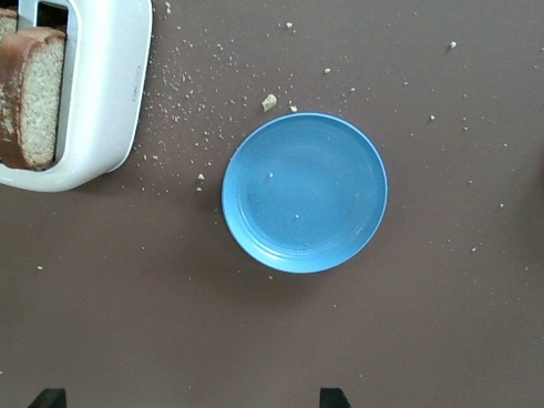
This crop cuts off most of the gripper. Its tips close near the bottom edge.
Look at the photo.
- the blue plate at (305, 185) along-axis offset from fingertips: 376 mm
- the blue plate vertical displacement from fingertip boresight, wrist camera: 91 mm up
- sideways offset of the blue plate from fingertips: 112 mm to the right
